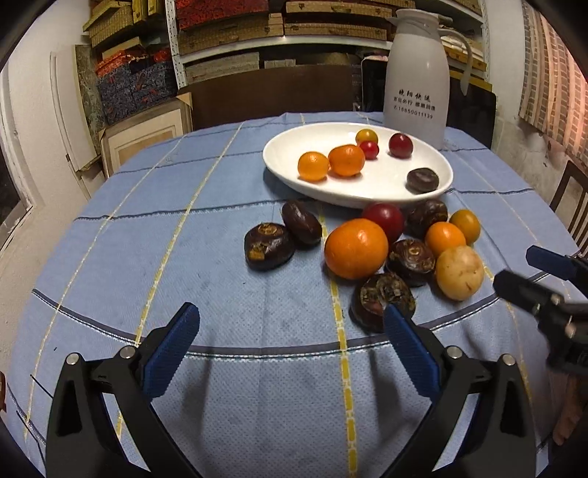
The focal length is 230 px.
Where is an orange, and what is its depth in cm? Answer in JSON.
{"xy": [356, 249], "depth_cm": 14.4}
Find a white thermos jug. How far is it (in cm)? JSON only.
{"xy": [417, 72], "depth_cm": 26.7}
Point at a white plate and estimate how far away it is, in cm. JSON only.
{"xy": [380, 181], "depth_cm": 26.1}
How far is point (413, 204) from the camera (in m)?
0.19
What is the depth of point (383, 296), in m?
0.13
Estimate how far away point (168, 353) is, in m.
0.07
